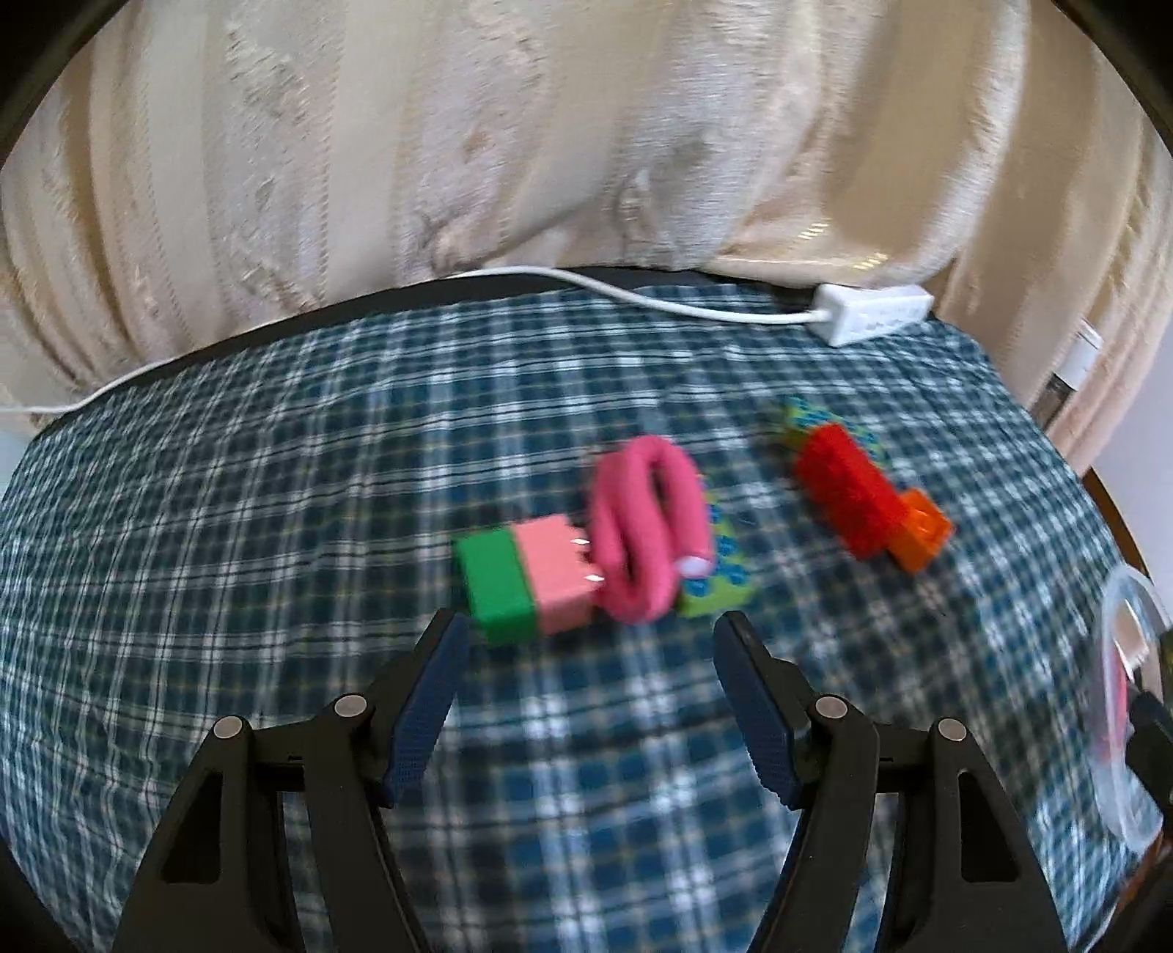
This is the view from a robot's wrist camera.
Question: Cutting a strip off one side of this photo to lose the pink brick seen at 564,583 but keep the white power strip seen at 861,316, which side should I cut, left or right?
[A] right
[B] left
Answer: [B]

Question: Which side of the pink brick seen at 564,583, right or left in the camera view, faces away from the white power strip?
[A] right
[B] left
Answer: [B]

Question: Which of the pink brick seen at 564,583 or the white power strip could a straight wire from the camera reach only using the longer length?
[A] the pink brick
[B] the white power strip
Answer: [B]

